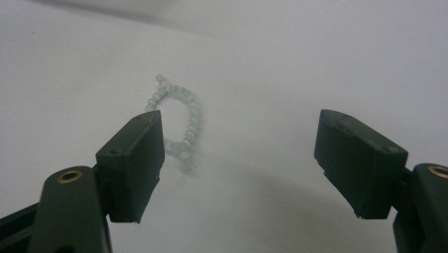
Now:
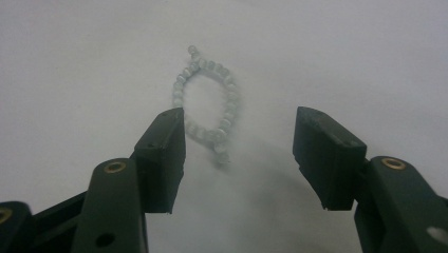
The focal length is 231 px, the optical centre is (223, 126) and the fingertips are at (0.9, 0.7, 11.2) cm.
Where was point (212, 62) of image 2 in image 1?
[177, 86]
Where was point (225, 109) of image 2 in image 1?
[189, 123]
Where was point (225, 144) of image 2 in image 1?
[188, 151]
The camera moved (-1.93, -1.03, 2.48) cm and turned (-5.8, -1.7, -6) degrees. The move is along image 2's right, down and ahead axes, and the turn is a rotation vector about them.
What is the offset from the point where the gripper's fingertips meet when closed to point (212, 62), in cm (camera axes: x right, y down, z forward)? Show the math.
In image 1: (177, 86)
Lens distortion: small
Without the rotation = (177, 86) rotated by (5.8, 1.7, 6) degrees = (189, 57)
Parallax in x = 189 - 212 = -23 px
Pixels from centre = 189 - 223 = -34 px
Depth = (focal length * move right - pixels from centre * move ahead) / parallax = (231 * (-1.93) - (-34) * 2.48) / (-23) = (-445.83 - (-84.32)) / (-23) = -361.51 / (-23) = 15.7 cm
Right of the camera = (x - centre x) * depth / focal length = (212 - 223) * 15.7 / 231 = -0.7 cm
Down from the camera = (y - centre y) * depth / focal length = (62 - 126) * 15.7 / 231 = -4.3 cm
From the fingertips = (right, down, depth) - fingertips = (-0.7, -4.3, 15.7) - (0.9, 0.7, 11.2) = (-1.6, -5.0, 4.5) cm
Between the fingers? no
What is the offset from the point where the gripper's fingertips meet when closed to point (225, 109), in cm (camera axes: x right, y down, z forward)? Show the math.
In image 1: (189, 123)
Lens distortion: small
Without the rotation = (189, 123) rotated by (5.8, 1.7, 6) degrees = (197, 96)
Parallax in x = 197 - 225 = -28 px
Pixels from centre = 197 - 223 = -26 px
Depth = (focal length * move right - pixels from centre * move ahead) / parallax = (231 * (-1.93) - (-26) * 2.48) / (-28) = (-445.83 - (-64.48)) / (-28) = -381.35 / (-28) = 13.6 cm
Right of the camera = (x - centre x) * depth / focal length = (225 - 223) * 13.6 / 231 = 0.1 cm
Down from the camera = (y - centre y) * depth / focal length = (109 - 126) * 13.6 / 231 = -1.0 cm
From the fingertips = (right, down, depth) - fingertips = (0.1, -1.0, 13.6) - (0.9, 0.7, 11.2) = (-0.8, -1.7, 2.4) cm
Between the fingers? no
